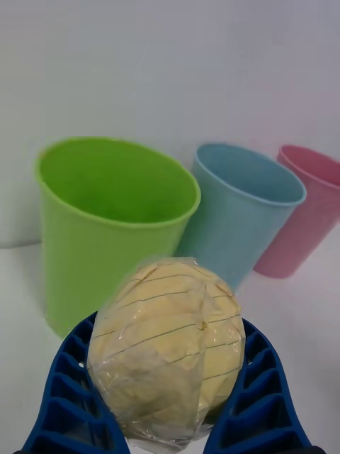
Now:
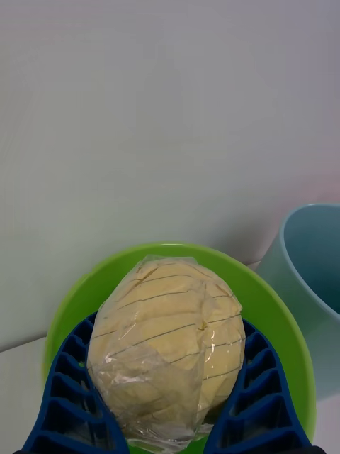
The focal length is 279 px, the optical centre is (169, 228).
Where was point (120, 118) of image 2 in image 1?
[90, 57]
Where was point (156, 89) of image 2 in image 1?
[115, 41]
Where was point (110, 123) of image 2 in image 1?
[83, 60]
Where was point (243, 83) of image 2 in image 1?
[174, 51]
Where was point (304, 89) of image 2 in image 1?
[218, 65]
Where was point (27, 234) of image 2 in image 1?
[14, 138]
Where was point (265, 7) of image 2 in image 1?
[185, 1]
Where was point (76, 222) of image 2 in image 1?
[52, 136]
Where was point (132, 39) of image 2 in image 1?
[101, 3]
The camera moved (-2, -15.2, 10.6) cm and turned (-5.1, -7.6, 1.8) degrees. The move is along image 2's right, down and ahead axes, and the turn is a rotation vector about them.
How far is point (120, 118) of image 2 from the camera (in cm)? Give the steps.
In image 1: (90, 57)
Lens distortion: small
Without the rotation = (90, 57) rotated by (5.1, 7.6, -1.8) degrees = (119, 29)
Parallax in y = 29 - 118 = -89 px
Pixels from centre = 29 - 228 = -199 px
Depth = (focal length * move down - pixels from centre * move ahead) / parallax = (279 * (-15.2) - (-199) * 10.6) / (-89) = (-4240.8 - (-2109.4)) / (-89) = -2131.4 / (-89) = 23.9 cm
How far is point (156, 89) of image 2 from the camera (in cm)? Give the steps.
In image 1: (115, 41)
Lens distortion: small
Without the rotation = (115, 41) rotated by (5.1, 7.6, -1.8) degrees = (144, 8)
Parallax in y = 8 - 89 = -81 px
Pixels from centre = 8 - 228 = -220 px
Depth = (focal length * move down - pixels from centre * move ahead) / parallax = (279 * (-15.2) - (-220) * 10.6) / (-81) = (-4240.8 - (-2332)) / (-81) = -1908.8 / (-81) = 23.6 cm
